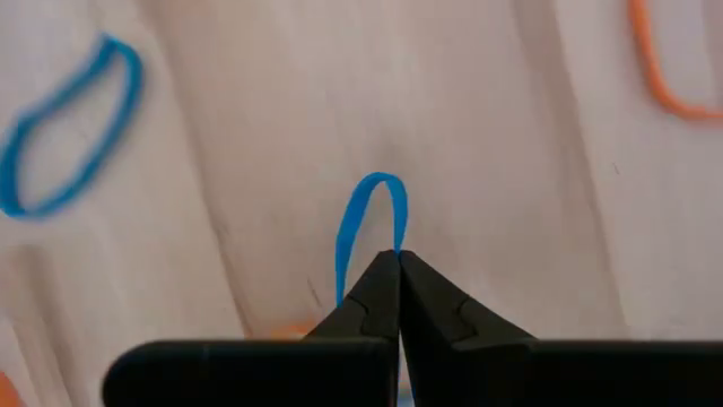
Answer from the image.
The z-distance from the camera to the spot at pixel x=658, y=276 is 129 millimeters.
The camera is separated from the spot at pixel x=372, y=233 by 134 millimeters.
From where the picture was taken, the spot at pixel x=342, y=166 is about 133 millimeters away.
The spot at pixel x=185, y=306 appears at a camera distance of 141 millimeters.
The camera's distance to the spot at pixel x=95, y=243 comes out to 141 millimeters.
